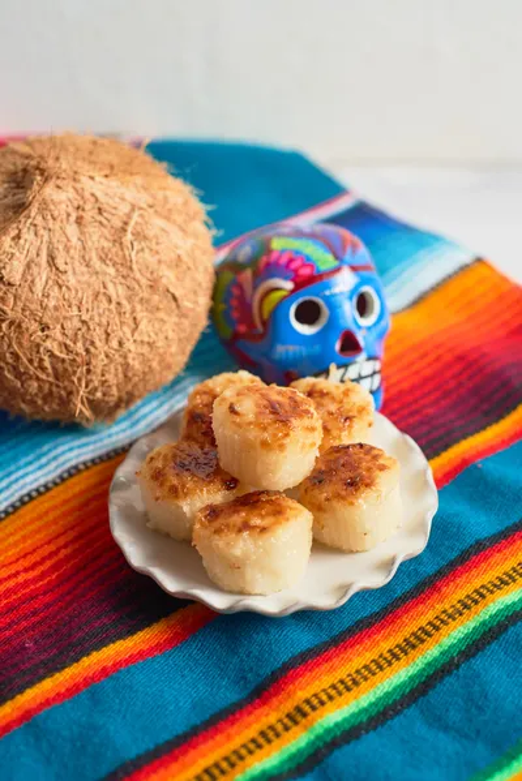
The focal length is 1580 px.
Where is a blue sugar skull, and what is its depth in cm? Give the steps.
Position in the image: (303, 305)
Edge pixels: (223, 260), (381, 352)
Apparent span = sqrt((381 - 223)^2 + (352 - 260)^2) = 183 px
Real span: about 10.0 cm
Distance from the camera = focal length * real span / apparent span = 1580 * 10.0 / 183 = 86.3 cm
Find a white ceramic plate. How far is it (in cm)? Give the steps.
Position in the image: (322, 563)
Edge pixels: (119, 543), (429, 530)
Apparent span = sqrt((429 - 119)^2 + (543 - 530)^2) = 310 px
Real span: about 14.6 cm
Distance from the camera = focal length * real span / apparent span = 1580 * 14.6 / 310 = 74.4 cm
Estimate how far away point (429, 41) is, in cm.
111.6
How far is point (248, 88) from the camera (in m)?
1.117
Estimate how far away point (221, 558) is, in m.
0.709
